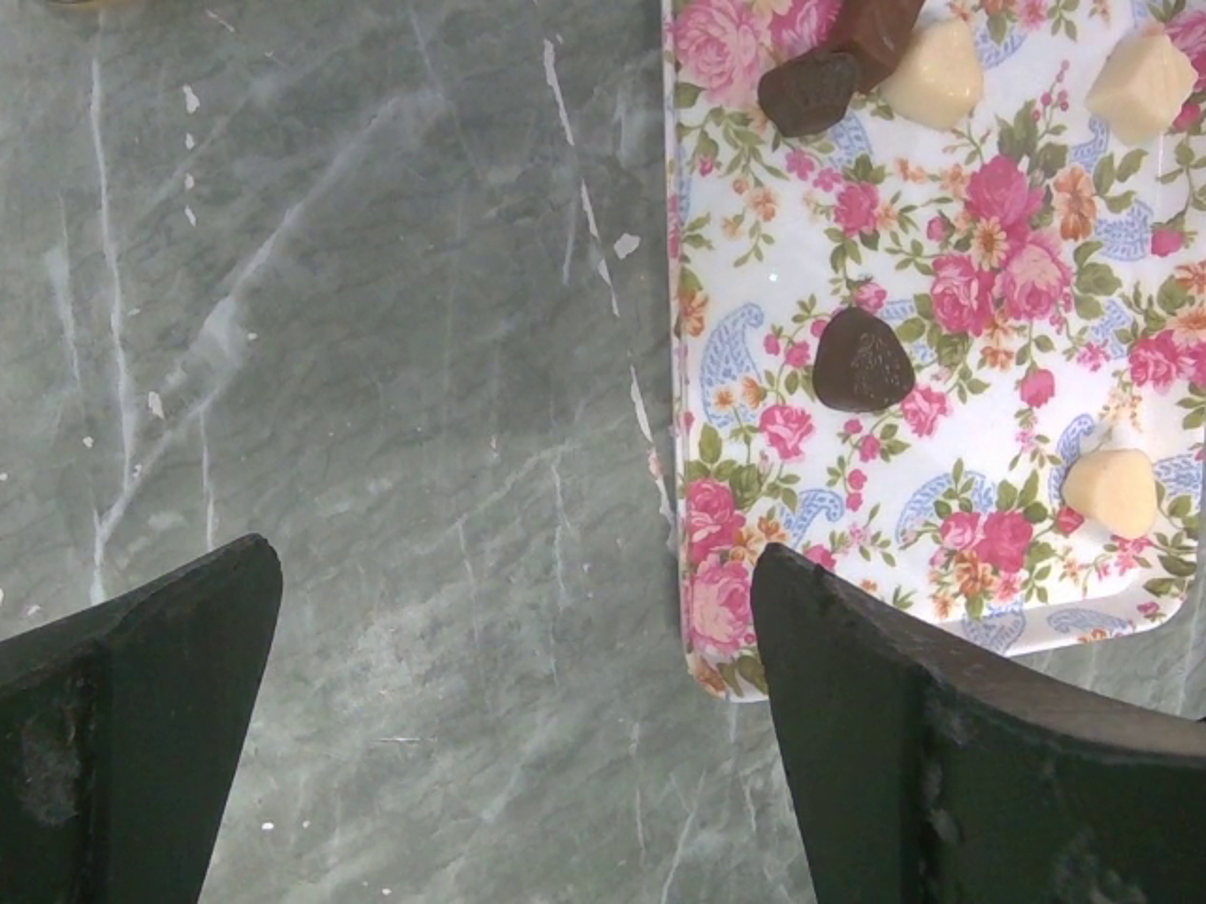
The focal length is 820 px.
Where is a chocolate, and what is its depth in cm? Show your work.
Pixel: (865, 377)
Opposite edges: (863, 311), (863, 411)
Span in the image = 411 - 311 = 100 px
Actual span ≈ 3.2 cm
Depth = focal length * actual span / span in the image = 820 * 3.2 / 100 = 26.2 cm
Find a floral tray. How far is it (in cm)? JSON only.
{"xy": [1014, 234], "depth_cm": 28.4}
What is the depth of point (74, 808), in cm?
8.5
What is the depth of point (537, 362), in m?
0.25
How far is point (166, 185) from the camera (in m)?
0.22
